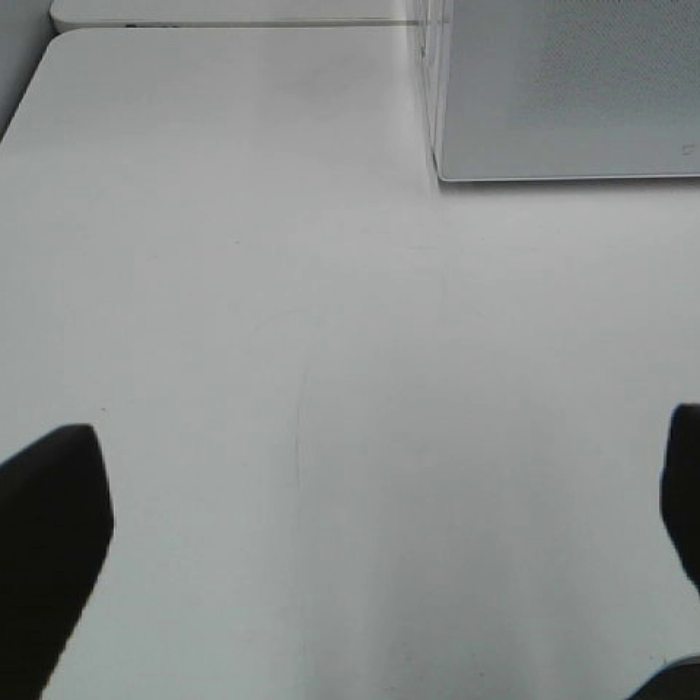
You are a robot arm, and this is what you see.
(1) How far away is the microwave at (x=544, y=88) from the hand's fingertips in cm?
Solution: roughly 40.2 cm
